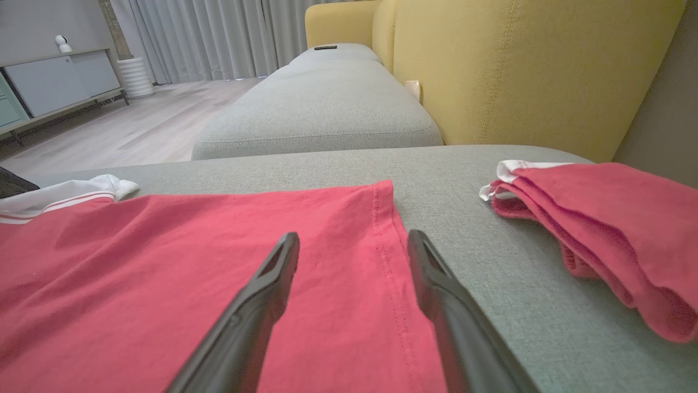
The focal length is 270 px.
farthest of the spot at pixel 179,222 and the spot at pixel 140,65: the spot at pixel 140,65
proximity winner the spot at pixel 212,55 vs the spot at pixel 438,180: the spot at pixel 438,180
estimated depth of the spot at pixel 355,142: 546 millimeters
